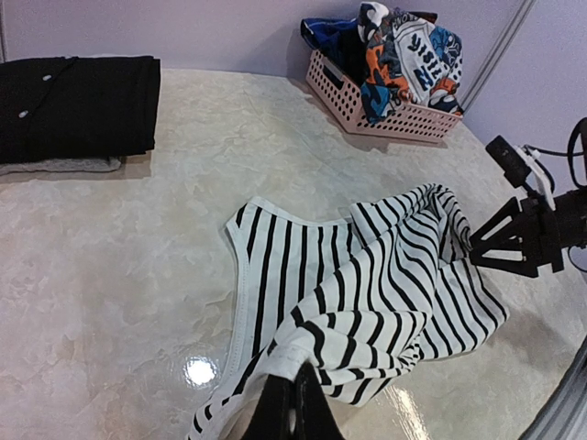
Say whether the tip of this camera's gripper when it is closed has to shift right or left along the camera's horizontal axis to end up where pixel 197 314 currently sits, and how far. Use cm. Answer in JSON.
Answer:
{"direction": "left", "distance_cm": 7.7}

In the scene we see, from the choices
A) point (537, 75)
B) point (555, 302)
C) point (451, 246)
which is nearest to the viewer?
point (451, 246)

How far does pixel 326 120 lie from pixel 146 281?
40.0 cm

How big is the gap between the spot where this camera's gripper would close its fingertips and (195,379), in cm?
15.1

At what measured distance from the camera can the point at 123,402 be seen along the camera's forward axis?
0.174 metres

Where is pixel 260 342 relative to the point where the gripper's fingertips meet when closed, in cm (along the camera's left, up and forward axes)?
(2.5, -5.1, 14.9)

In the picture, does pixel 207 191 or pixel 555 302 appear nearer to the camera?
pixel 207 191

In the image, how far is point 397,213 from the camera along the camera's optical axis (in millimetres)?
364

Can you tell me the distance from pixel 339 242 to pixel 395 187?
16.8 cm

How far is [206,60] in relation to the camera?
0.526m

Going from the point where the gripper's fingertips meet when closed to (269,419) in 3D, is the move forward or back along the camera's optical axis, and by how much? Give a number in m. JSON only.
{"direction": "back", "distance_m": 0.031}

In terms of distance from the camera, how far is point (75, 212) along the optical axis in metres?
0.259

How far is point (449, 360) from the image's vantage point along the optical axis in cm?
27.8

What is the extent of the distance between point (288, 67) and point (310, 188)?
13.58 inches

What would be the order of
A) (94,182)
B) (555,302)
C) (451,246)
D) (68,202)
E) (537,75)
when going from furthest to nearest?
(537,75)
(555,302)
(451,246)
(94,182)
(68,202)

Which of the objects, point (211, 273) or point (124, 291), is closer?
point (124, 291)

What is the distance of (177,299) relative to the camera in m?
0.243

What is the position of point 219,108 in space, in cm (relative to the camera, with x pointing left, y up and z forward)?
(10.8, 16.2, 44.6)

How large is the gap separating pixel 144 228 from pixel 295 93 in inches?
15.79

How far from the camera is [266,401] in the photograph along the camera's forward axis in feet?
0.228

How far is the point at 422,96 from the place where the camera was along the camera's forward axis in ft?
1.620

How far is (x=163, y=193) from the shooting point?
31.0 centimetres

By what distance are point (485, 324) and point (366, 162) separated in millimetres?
290

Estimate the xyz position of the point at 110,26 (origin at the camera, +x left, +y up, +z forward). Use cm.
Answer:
(30.8, 32.3, 40.4)

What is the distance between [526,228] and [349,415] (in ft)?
0.950

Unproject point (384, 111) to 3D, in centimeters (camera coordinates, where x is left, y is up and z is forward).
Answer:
(-14.2, 15.9, 44.4)

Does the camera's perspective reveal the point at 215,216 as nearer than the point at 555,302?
Yes
